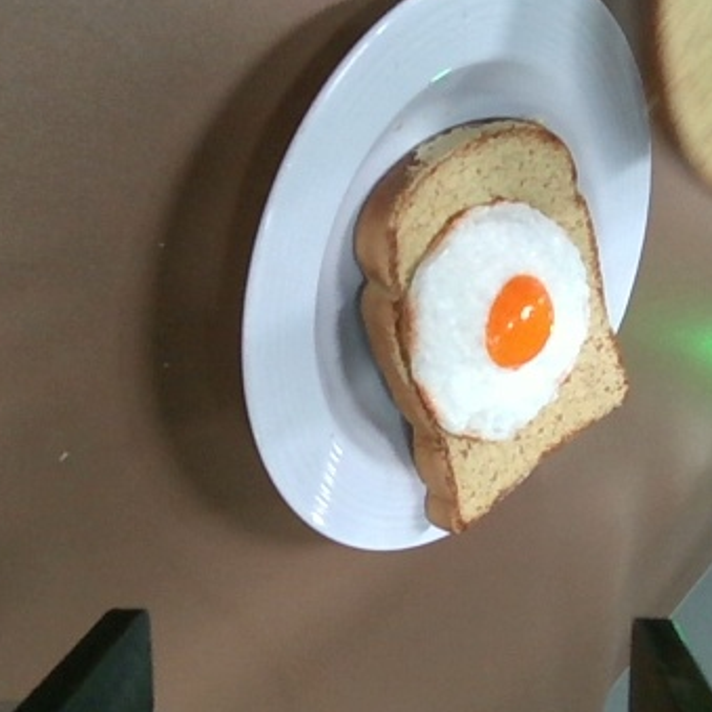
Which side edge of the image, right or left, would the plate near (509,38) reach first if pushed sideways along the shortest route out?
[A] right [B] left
A
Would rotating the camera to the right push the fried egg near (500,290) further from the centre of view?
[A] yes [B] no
B
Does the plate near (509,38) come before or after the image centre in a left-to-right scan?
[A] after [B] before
A
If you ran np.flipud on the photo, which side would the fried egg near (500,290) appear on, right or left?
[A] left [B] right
B
